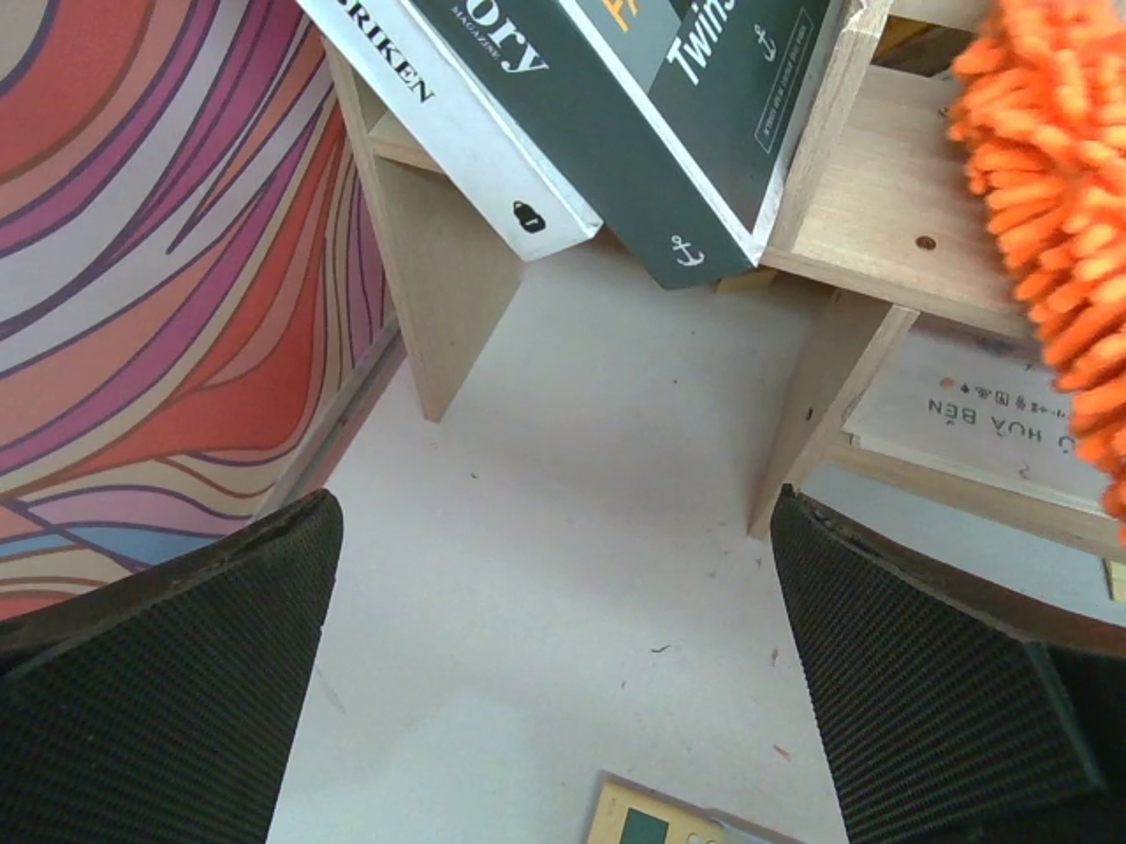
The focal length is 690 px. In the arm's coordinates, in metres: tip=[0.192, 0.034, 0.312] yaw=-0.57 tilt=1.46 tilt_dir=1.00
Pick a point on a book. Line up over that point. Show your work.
Book: pixel (384, 39)
Where the gripper would land: (546, 737)
Error right in the picture ~ -0.051 m
Error up in the picture ~ 0.137 m
Picture right, in the arm's axes = (cos(yaw), sin(yaw)) = (cos(-0.57), sin(-0.57)) = (0.842, -0.540)
Picture up, in the arm's axes = (-sin(yaw), cos(yaw)) = (0.540, 0.842)
Move = error right * picture right + error up * picture up = -0.051 * (0.842, -0.540) + 0.137 * (0.540, 0.842) = (0.031, 0.143) m
Goal = tip + move = (0.192, 0.034) + (0.031, 0.143) = (0.223, 0.177) m
Distance to move = sqrt(0.031**2 + 0.143**2) = 0.146 m
Lined up to begin with (within 0.02 m)? 0.146 >= 0.02, so no
